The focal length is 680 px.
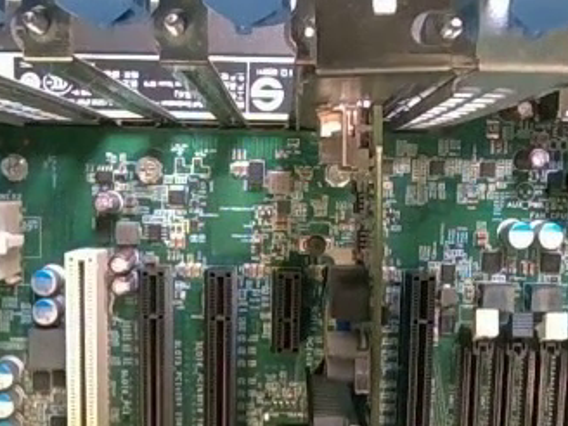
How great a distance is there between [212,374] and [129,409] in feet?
0.10

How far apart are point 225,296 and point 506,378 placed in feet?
0.30

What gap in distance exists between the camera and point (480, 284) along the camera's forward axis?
213mm

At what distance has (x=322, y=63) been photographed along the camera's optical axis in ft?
0.34

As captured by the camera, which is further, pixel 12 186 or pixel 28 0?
pixel 12 186

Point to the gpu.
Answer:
(352,354)

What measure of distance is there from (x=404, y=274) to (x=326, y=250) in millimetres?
25

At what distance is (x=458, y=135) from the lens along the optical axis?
213 millimetres

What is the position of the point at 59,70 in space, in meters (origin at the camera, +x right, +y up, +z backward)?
(-0.037, 0.023, -0.113)

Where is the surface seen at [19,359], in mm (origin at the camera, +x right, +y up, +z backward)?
(-84, -47, -213)

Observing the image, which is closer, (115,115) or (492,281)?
(115,115)

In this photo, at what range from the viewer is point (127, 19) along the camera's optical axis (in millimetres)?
99

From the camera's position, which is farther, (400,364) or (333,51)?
(400,364)

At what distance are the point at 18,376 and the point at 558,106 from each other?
18.3cm

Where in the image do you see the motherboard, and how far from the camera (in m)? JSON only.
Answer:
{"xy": [215, 206], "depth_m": 0.213}

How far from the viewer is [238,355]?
21.4 centimetres

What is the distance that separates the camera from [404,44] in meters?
0.10

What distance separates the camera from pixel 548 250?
0.701 feet

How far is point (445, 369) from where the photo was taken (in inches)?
8.44
